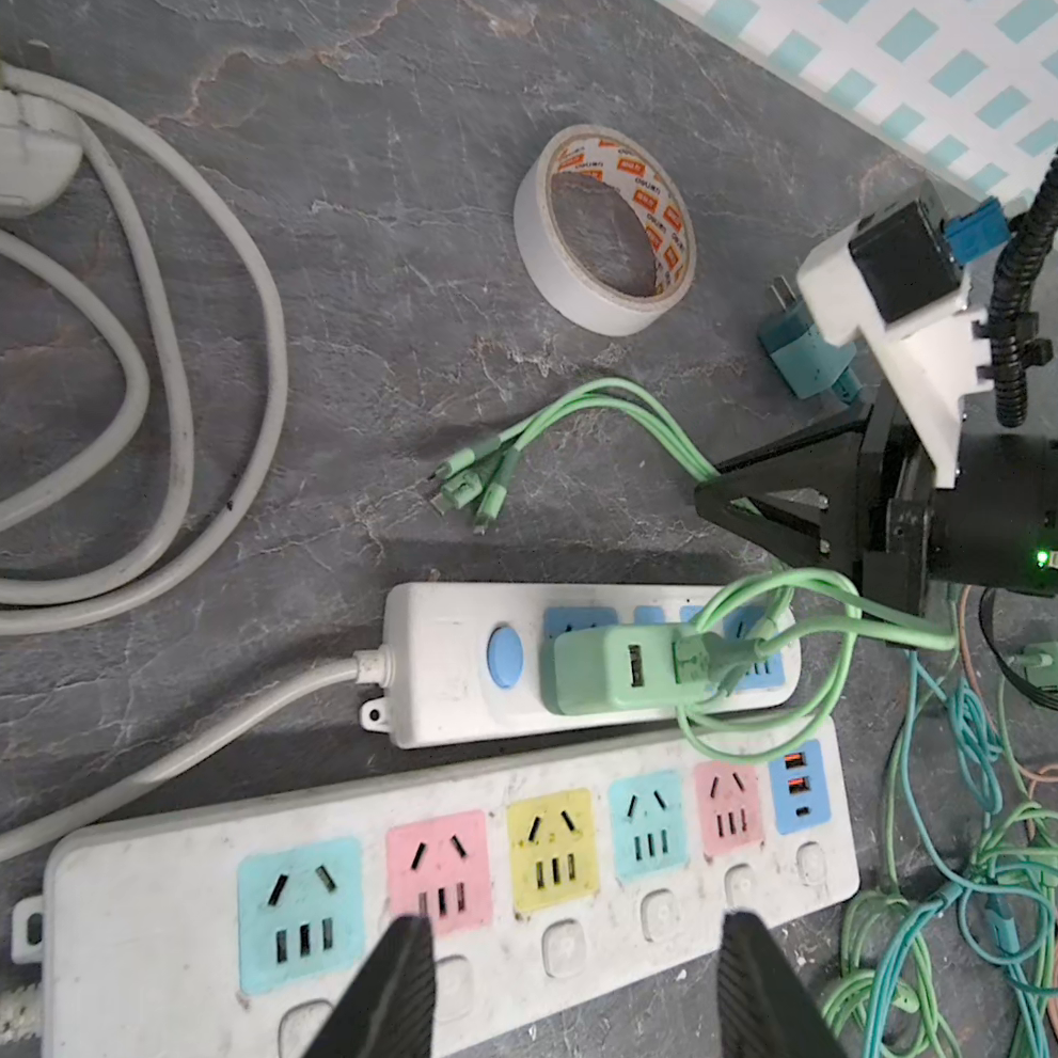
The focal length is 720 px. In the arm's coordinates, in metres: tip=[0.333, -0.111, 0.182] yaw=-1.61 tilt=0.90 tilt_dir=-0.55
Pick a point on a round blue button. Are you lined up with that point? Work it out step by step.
Round blue button: at (505, 644)
Where the gripper would land if lowered vertically: (321, 857)
Error right in the image ≈ 0.057 m
Error up in the image ≈ 0.063 m
Image right, in the arm's axes = (cos(yaw), sin(yaw)) = (cos(-1.61), sin(-1.61)) = (-0.039, -0.999)
Image up, in the arm's axes = (-sin(yaw), cos(yaw)) = (0.999, -0.039)
Move = error right * image right + error up * image up = 0.057 * (-0.039, -0.999) + 0.063 * (0.999, -0.039) = (0.061, -0.059) m
Goal = tip + move = (0.333, -0.111) + (0.061, -0.059) = (0.394, -0.170) m
Length of the move = sqrt(0.061^2 + (-0.059)^2) = 0.085 m
Lined up (within 0.02 m)? 0.085 >= 0.02, so no
